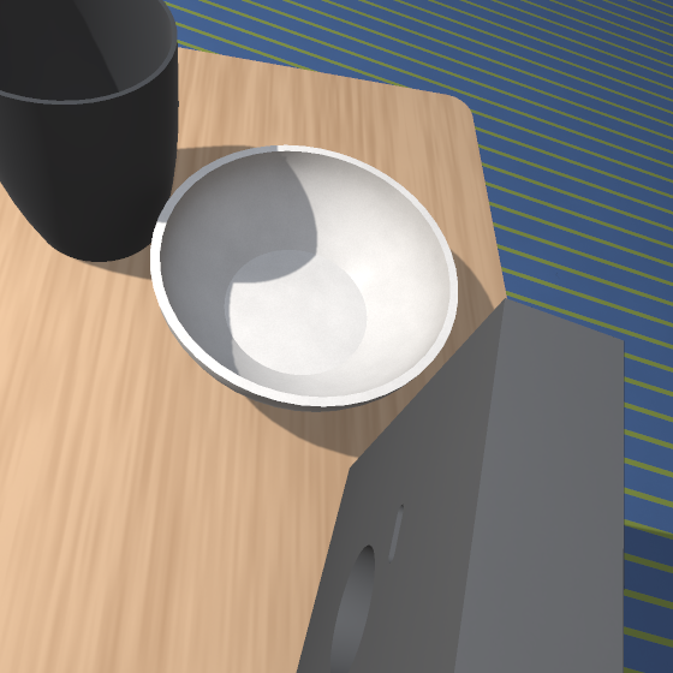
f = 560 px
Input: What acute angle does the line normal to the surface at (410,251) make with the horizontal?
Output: 28°
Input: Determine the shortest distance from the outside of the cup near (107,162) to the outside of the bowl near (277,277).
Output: 0.3 inches
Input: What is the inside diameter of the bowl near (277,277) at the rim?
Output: 5.1 inches
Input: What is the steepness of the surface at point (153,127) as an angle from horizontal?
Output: 89°
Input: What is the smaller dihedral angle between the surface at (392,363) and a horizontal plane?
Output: 54°
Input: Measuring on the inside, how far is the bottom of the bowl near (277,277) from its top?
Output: 1.7 inches
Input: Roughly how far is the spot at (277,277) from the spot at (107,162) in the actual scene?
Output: 4.0 inches
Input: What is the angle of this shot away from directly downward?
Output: 30°
